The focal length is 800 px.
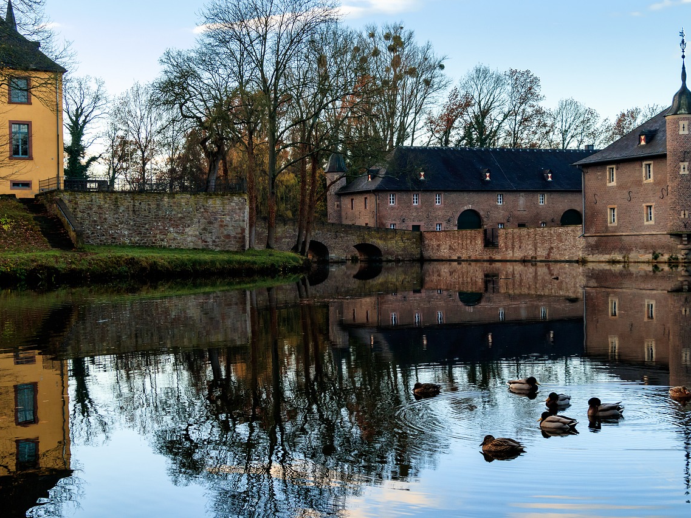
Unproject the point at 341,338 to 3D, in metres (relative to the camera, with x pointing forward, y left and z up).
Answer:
(12.71, 0.07, -1.27)

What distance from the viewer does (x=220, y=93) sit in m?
33.1

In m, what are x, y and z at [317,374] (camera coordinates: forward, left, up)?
(9.48, 0.33, -1.38)

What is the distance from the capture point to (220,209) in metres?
35.4

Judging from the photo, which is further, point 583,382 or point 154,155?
point 154,155

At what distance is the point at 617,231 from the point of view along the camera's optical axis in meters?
38.7

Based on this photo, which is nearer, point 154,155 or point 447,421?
point 447,421

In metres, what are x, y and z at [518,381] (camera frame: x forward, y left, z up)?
(8.33, -1.80, -1.28)

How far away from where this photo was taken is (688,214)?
34.7 m

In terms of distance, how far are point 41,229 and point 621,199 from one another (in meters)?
26.3

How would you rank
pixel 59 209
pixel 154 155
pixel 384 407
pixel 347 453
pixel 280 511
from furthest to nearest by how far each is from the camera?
pixel 154 155 → pixel 59 209 → pixel 384 407 → pixel 347 453 → pixel 280 511

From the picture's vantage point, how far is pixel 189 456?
20.7ft

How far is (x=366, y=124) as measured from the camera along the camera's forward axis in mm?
37460

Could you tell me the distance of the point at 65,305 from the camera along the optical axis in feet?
58.6

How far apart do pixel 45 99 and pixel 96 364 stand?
84.7 ft

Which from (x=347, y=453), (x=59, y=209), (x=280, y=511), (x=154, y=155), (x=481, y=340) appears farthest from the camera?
(x=154, y=155)

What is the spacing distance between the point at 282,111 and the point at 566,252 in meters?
17.0

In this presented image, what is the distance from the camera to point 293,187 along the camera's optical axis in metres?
51.5

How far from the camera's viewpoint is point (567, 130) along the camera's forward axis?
64568mm

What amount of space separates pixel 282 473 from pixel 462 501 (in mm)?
1368

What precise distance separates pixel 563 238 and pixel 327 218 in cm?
2115

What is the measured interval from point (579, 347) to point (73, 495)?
309 inches

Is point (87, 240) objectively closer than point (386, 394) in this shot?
No
